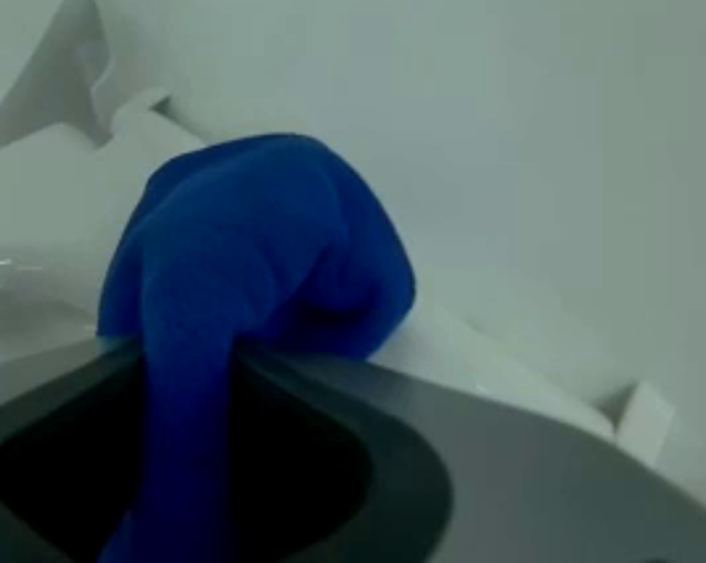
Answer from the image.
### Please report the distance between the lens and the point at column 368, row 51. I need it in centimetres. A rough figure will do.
roughly 12 centimetres

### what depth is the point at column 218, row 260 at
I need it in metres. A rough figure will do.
roughly 0.10 metres

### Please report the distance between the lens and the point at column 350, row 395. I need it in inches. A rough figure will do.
roughly 3 inches

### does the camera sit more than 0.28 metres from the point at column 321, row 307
nope

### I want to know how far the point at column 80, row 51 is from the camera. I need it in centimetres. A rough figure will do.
roughly 17 centimetres

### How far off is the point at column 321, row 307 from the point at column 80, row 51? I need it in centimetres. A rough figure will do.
roughly 21 centimetres

